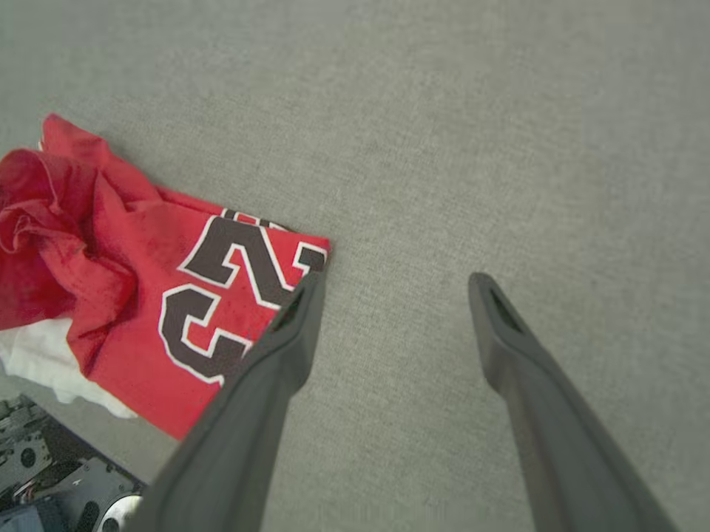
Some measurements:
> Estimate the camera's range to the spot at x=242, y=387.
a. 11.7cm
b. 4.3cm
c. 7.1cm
c.
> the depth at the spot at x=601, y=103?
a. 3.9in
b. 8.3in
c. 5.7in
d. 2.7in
b.
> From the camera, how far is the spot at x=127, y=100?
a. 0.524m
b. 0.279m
b.
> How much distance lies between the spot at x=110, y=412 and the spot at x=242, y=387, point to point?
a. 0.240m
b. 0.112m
a.
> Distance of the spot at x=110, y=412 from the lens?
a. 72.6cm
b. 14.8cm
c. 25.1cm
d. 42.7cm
c.
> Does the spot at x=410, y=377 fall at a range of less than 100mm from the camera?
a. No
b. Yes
a.
